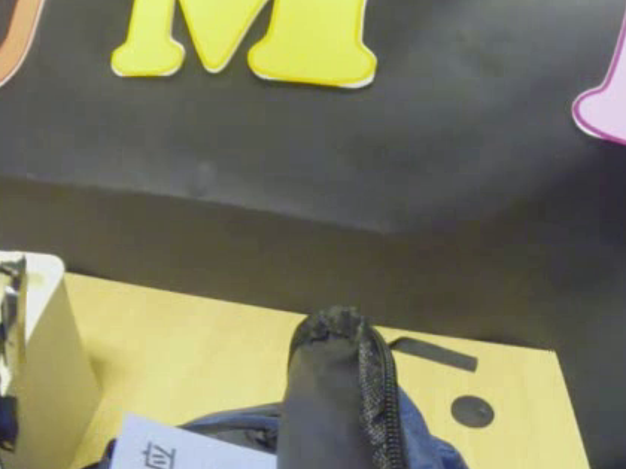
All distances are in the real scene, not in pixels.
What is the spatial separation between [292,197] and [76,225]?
379 mm

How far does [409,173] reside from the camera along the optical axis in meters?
0.55

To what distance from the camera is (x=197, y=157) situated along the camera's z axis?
2.057 ft

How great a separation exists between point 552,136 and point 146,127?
0.50 m

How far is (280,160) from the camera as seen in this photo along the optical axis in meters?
0.60

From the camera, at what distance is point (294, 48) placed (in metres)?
0.53

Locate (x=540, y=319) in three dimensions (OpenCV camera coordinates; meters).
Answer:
(0.305, 0.121, 0.602)

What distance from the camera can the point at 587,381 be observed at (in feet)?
1.91

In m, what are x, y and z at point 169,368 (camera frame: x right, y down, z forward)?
(-0.192, 0.183, 0.599)

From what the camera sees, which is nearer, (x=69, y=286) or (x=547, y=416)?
(x=547, y=416)

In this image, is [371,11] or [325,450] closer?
[325,450]

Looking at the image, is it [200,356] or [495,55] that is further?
[200,356]

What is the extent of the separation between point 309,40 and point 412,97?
0.457ft

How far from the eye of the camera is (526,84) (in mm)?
468

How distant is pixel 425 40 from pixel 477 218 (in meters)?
0.24

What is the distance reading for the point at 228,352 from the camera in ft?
2.08

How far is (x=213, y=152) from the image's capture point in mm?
618

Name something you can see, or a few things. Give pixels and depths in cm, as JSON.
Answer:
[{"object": "white bookshelf", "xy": [52, 356], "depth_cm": 43.9}]
